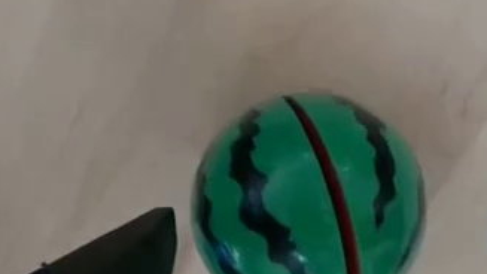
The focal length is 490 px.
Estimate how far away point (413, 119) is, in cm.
15.0
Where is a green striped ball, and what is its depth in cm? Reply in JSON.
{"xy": [312, 227], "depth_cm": 10.0}
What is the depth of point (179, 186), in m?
0.161
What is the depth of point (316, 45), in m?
0.147
